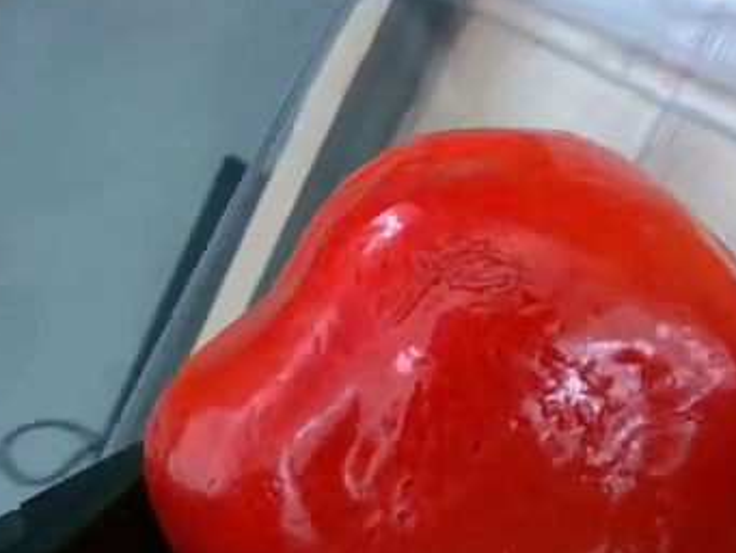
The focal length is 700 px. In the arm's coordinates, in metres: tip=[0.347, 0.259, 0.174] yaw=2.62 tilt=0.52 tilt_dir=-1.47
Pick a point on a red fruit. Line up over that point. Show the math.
Red fruit: pixel (478, 448)
Where the gripper would land: (451, 457)
Gap right in the image ≈ 0.012 m
Gap up in the image ≈ 0.005 m
Image right, in the arm's axes = (cos(yaw), sin(yaw)) = (cos(2.62), sin(2.62)) = (-0.867, 0.498)
Image up, in the arm's axes = (-sin(yaw), cos(yaw)) = (-0.498, -0.867)
Move = gap right · image right + gap up · image up = 0.012 · (-0.867, 0.498) + 0.005 · (-0.498, -0.867) = (-0.013, 0.002) m
Goal = tip + move = (0.347, 0.259) + (-0.013, 0.002) = (0.334, 0.261) m
Length of the move = √((-0.013)² + 0.002²) = 0.013 m
Lined up already (within 0.02 m)? 0.013 < 0.02, so yes
